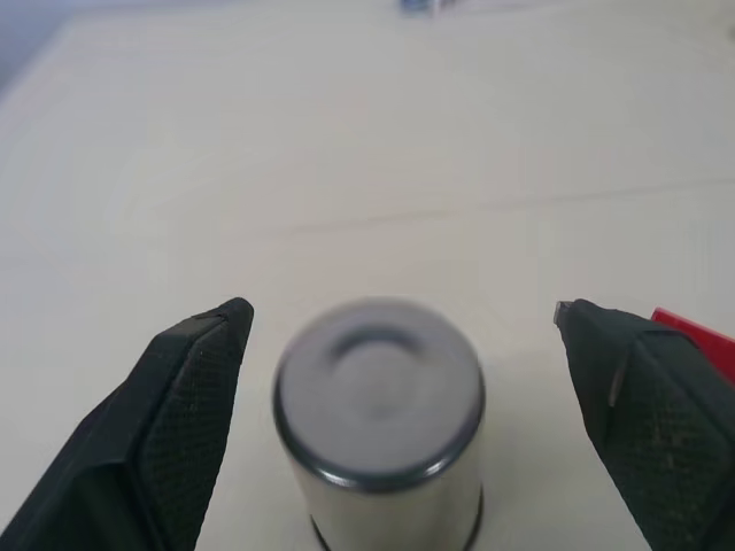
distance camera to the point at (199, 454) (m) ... 0.072
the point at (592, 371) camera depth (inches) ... 3.3
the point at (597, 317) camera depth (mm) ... 83
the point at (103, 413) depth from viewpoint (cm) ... 6.1
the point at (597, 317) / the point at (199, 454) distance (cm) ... 7.3
